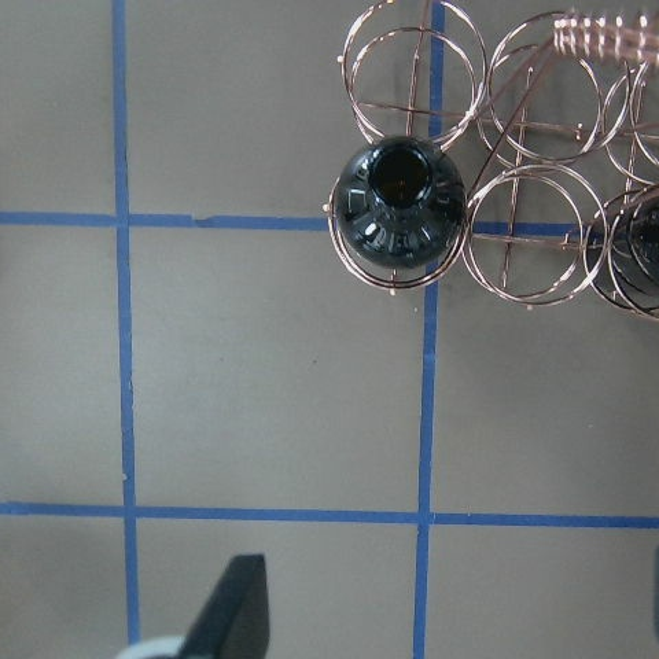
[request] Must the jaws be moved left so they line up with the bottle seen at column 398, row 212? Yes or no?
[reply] yes
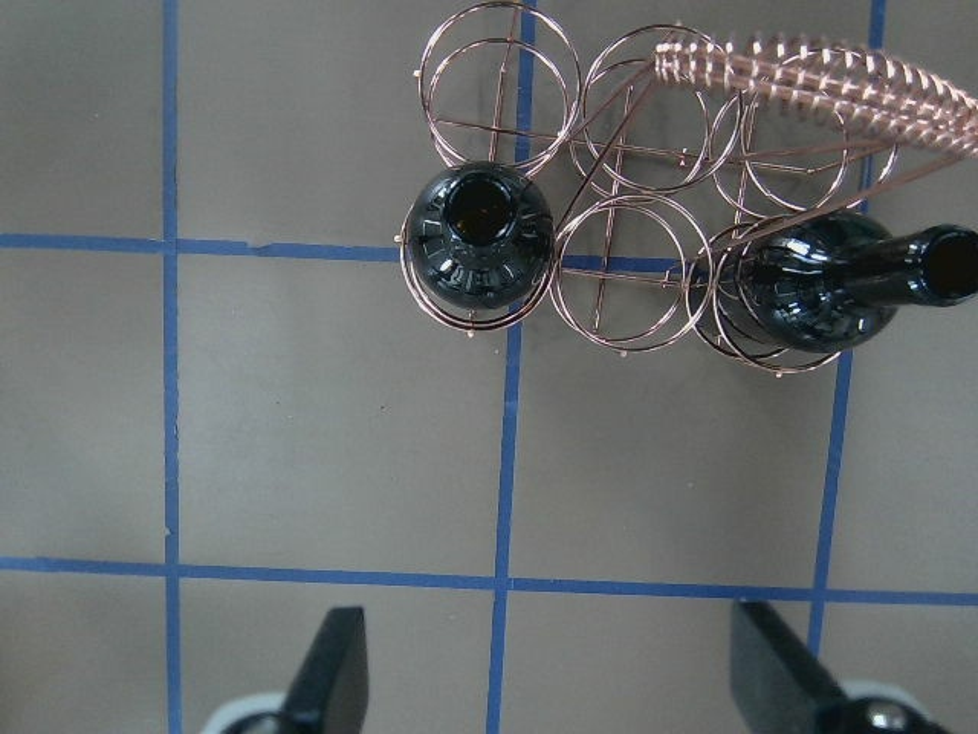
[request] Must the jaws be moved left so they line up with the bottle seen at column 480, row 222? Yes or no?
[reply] yes
